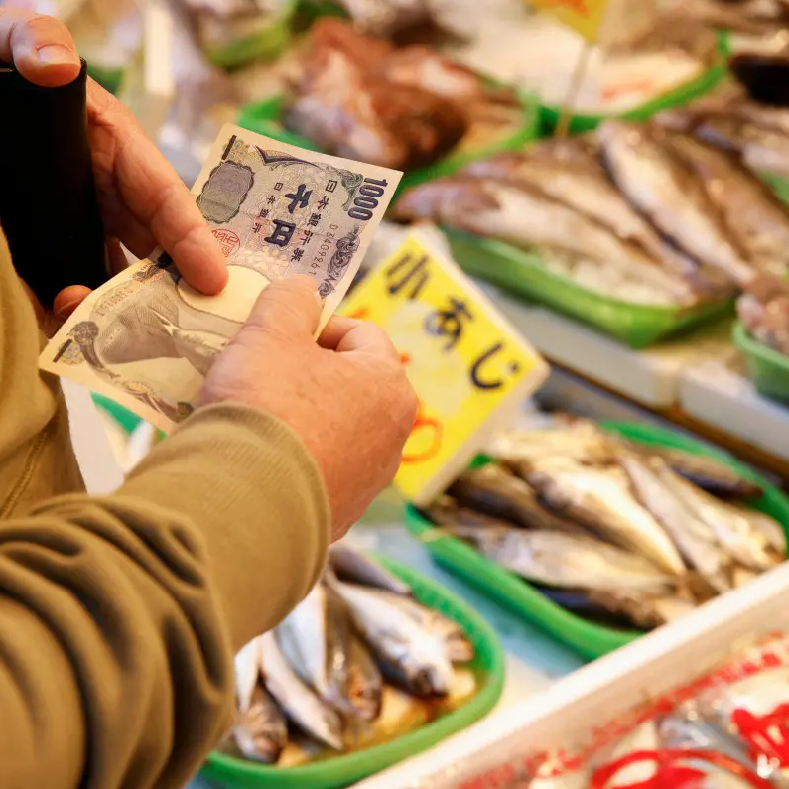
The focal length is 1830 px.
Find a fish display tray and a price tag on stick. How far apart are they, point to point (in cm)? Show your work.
Fish display tray: at (560, 616), depth ≈ 101.4 cm
Price tag on stick: at (447, 362), depth ≈ 111.7 cm
Offset across the image ≈ 15.4 cm
Depth offset = 111.7 - 101.4 = 10.3 cm
Straight-line distance = √(offset across the image² + depth offset²) = √(15.4² + 10.3²) = 18.5 cm
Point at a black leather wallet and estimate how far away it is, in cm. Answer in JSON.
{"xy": [37, 173], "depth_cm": 76.6}
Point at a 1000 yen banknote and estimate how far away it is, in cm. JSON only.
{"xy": [258, 247], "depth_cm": 79.8}
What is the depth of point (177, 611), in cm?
61.3
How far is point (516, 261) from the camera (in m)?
1.267
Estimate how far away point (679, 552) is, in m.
1.085
